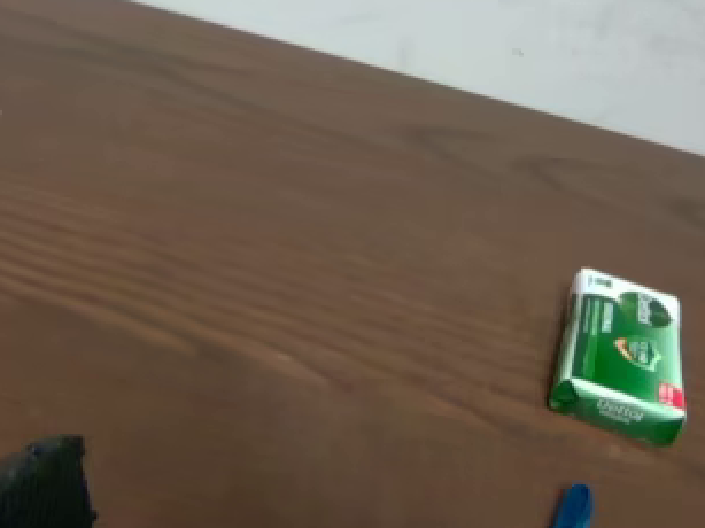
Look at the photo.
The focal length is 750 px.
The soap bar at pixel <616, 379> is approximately 2.2 inches in width.
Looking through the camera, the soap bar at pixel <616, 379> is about 13.0 inches away.
